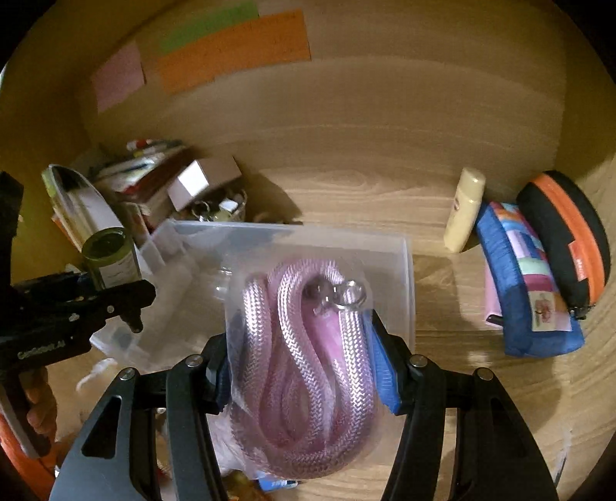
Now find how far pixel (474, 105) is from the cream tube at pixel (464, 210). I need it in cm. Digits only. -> 11.9
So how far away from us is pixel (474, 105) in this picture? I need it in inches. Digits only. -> 6.4
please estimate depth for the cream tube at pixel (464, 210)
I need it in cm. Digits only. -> 20.7
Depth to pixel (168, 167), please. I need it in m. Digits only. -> 0.255
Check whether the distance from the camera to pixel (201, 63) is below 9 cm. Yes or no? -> No
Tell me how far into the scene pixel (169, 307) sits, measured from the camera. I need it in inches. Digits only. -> 9.5
